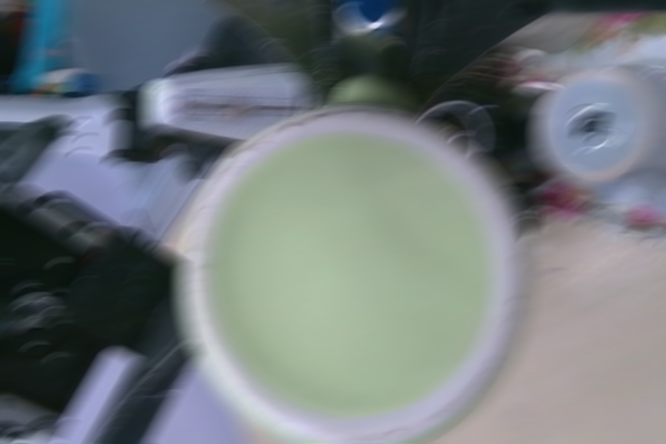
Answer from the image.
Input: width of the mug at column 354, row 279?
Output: 58 mm
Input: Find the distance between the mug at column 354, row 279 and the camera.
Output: 86 mm
